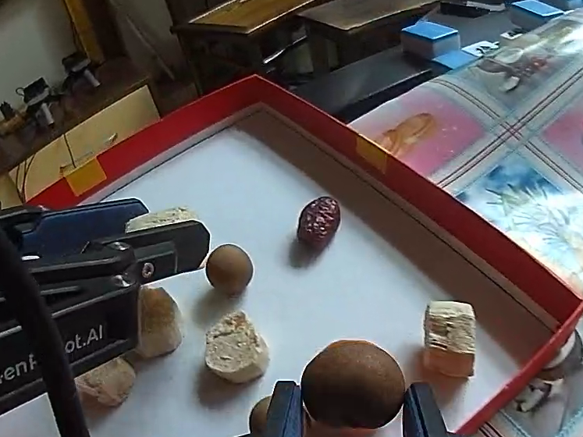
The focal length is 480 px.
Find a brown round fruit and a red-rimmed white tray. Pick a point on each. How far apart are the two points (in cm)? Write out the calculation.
Brown round fruit: pixel (350, 385), depth ≈ 15.8 cm
Red-rimmed white tray: pixel (247, 153), depth ≈ 29.4 cm
Offset across the image ≈ 13.1 cm
Depth offset = 29.4 − 15.8 = 13.6 cm
Straight-line distance = √(offset across the image² + depth offset²) = √(13.1² + 13.6²) = 18.9 cm
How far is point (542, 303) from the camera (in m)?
0.192
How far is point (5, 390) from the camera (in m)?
0.078
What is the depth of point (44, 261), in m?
0.115
